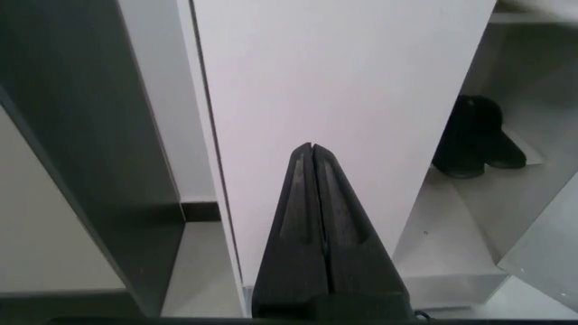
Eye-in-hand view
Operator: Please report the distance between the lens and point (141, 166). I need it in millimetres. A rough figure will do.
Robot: 524
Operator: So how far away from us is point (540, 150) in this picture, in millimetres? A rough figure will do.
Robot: 446
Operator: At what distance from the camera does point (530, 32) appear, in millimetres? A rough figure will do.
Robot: 467
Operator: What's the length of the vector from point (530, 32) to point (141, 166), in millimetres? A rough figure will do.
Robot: 689
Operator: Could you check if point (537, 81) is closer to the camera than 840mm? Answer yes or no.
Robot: Yes.
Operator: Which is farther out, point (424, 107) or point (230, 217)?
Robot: point (230, 217)
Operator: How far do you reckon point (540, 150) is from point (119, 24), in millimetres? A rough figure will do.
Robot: 675
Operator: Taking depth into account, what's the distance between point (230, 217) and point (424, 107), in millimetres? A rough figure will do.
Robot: 262
